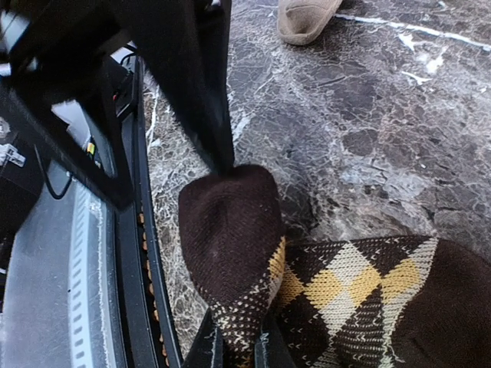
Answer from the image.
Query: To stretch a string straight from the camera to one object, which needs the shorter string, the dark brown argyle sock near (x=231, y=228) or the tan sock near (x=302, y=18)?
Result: the dark brown argyle sock
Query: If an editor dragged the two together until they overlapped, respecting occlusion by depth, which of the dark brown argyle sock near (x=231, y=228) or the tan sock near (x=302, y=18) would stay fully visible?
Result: the dark brown argyle sock
